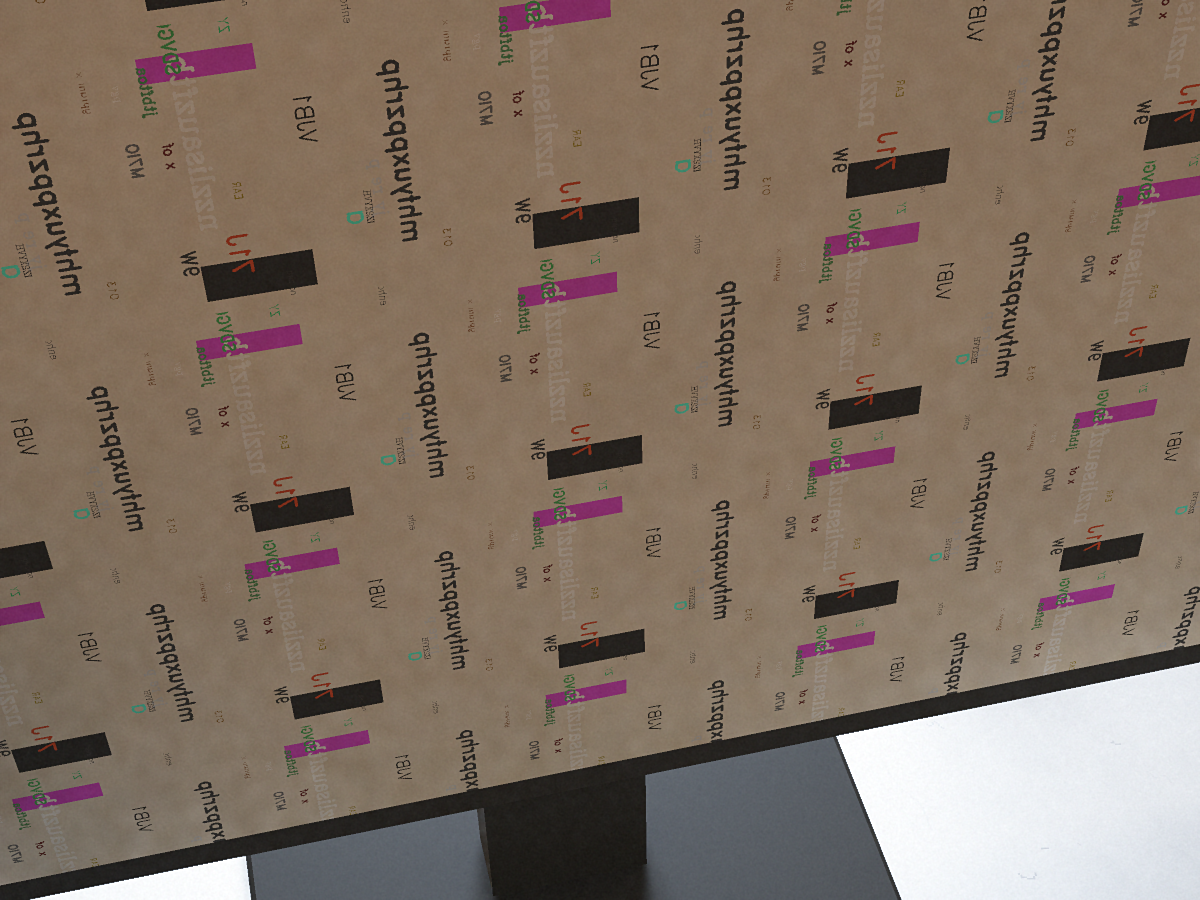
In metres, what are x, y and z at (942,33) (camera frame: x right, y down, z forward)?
(0.082, -0.099, 0.475)

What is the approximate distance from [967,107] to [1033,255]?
5.7 cm

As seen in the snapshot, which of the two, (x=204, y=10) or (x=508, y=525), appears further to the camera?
(x=508, y=525)

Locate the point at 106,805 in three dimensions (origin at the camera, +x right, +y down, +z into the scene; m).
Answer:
(-0.148, 0.107, 0.598)

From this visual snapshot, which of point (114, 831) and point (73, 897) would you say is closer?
point (114, 831)

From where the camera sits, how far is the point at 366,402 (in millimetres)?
513

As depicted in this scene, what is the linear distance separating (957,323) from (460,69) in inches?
6.52

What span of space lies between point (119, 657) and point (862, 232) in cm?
23.5

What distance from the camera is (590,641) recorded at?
23.53 inches

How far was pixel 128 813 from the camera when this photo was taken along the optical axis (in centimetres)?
60.3

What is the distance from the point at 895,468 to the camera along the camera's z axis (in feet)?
1.891

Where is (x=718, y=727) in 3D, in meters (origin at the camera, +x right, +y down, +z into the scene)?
(0.038, 0.089, 0.641)

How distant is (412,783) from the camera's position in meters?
0.625

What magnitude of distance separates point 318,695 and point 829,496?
16.0 centimetres

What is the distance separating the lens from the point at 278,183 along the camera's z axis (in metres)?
0.461

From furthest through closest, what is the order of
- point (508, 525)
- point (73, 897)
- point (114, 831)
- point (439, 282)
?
point (73, 897), point (114, 831), point (508, 525), point (439, 282)

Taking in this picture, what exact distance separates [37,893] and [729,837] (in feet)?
0.781

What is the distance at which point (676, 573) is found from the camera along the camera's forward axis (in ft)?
1.921

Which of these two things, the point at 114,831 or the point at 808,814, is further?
the point at 808,814

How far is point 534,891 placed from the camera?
27.37 inches

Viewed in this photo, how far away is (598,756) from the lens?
637 millimetres

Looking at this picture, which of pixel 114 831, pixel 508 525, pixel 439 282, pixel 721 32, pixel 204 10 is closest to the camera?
pixel 204 10

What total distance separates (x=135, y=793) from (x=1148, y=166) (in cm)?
34.2
